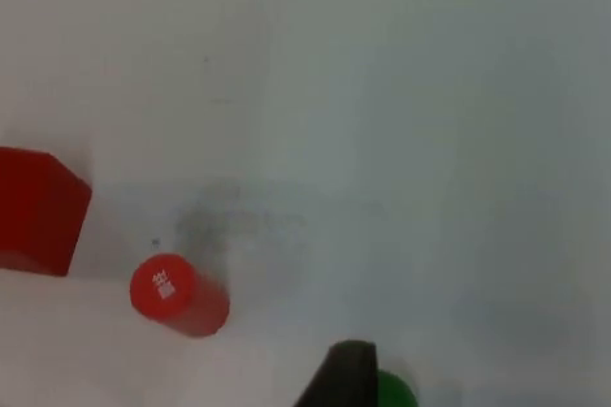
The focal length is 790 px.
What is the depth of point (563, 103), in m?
0.44
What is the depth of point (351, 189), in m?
0.42
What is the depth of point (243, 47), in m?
0.46
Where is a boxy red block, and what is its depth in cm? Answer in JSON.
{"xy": [40, 198], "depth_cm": 37.8}
